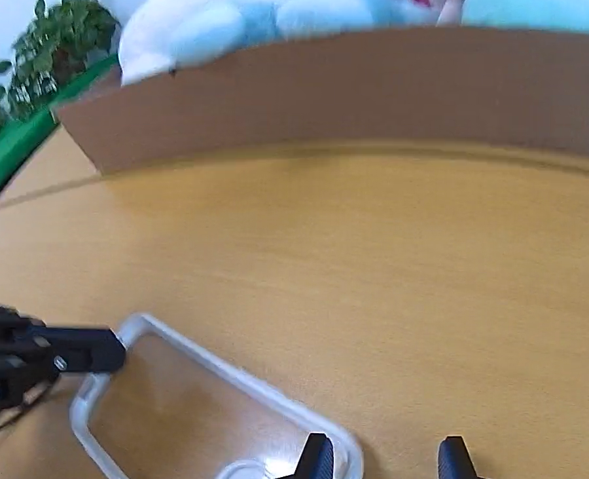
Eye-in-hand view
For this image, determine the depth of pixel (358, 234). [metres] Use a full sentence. From the lens, pixel (358, 234) is about 0.159 m away.
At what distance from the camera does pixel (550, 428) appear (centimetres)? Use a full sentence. Pixel (550, 428) has a depth from the camera of 8.7 cm.
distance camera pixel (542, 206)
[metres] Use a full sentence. The distance between the lens and pixel (542, 206) is 0.144 m.
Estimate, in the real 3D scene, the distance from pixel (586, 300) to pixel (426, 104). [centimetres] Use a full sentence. Taking depth into account, pixel (586, 300) and pixel (426, 104) are 14.9 cm apart.
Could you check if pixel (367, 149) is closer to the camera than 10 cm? no
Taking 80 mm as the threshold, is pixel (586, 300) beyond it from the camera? yes
